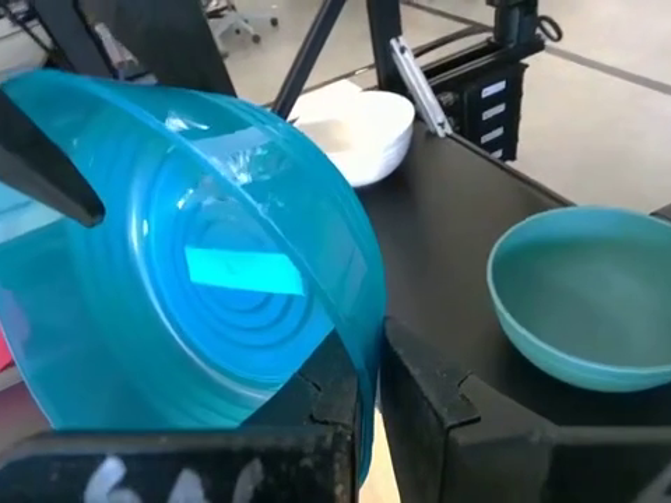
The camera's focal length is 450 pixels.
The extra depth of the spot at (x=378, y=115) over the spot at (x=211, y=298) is 42 centimeters.
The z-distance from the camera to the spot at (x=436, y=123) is 61 centimeters.
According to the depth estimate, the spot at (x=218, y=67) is 13 centimeters from the camera.
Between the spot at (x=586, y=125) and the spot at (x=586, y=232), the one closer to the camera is the spot at (x=586, y=232).
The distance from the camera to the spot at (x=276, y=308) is 14 centimeters.
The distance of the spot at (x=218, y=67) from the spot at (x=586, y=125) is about 214 centimeters.
